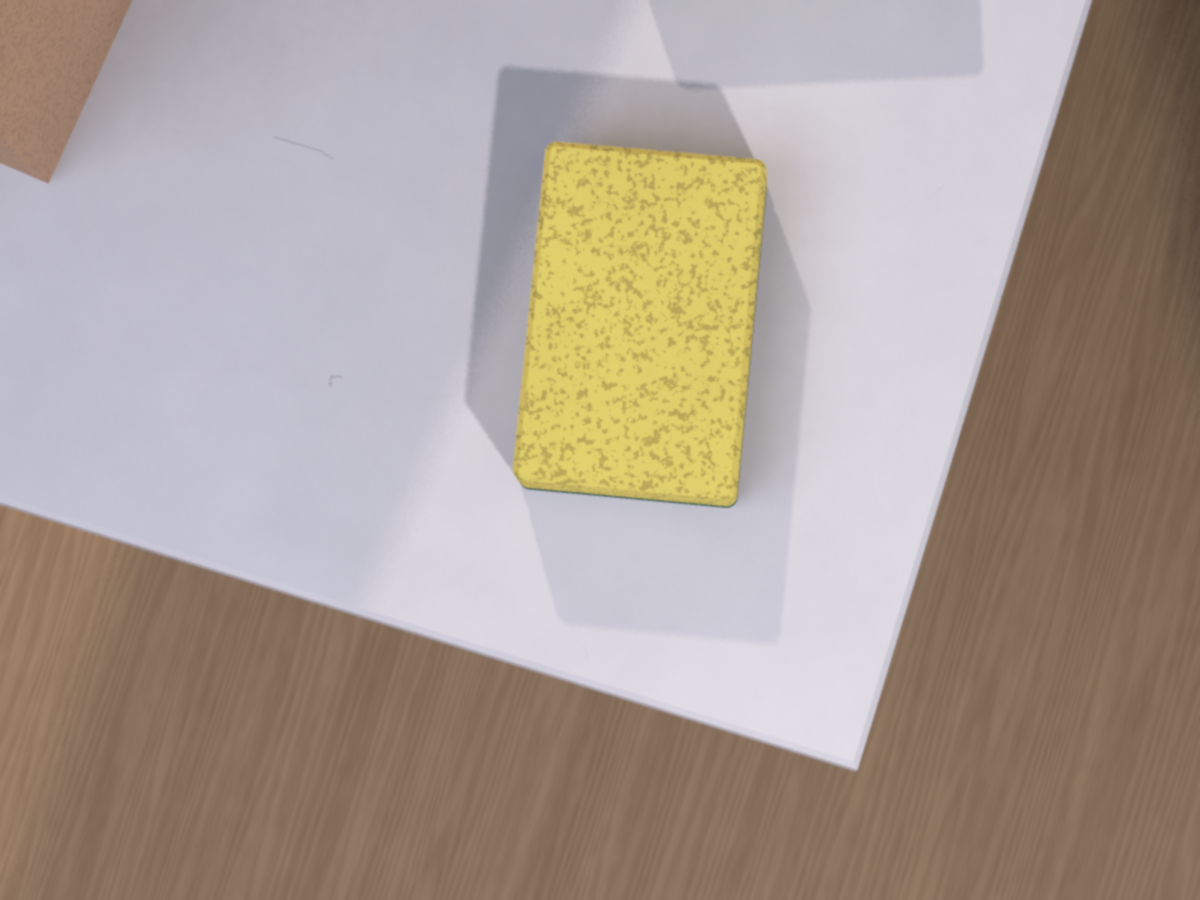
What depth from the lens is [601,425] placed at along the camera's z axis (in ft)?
3.723

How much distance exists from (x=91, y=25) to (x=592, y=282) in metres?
0.182

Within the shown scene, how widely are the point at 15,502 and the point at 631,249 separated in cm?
21.9

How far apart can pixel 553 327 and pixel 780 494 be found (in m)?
0.093

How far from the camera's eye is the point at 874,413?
3.815 feet

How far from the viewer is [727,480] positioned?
1.131 m

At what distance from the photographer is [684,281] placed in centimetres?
113.9

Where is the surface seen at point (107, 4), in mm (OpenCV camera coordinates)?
(-159, -144, 1164)

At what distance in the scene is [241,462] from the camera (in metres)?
1.171

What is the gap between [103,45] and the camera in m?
1.180

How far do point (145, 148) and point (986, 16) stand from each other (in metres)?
0.279

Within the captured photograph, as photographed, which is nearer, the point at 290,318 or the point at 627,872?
the point at 290,318

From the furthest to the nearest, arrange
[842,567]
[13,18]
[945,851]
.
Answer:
[945,851], [842,567], [13,18]

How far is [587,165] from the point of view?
3.755 ft

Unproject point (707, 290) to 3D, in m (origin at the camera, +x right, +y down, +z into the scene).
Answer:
(0.034, -0.050, 1.138)

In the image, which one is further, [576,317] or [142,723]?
[142,723]

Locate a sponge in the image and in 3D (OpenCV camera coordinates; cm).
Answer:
[640,324], at (1.3, -4.0, 113.8)

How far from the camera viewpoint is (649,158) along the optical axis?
3.752ft
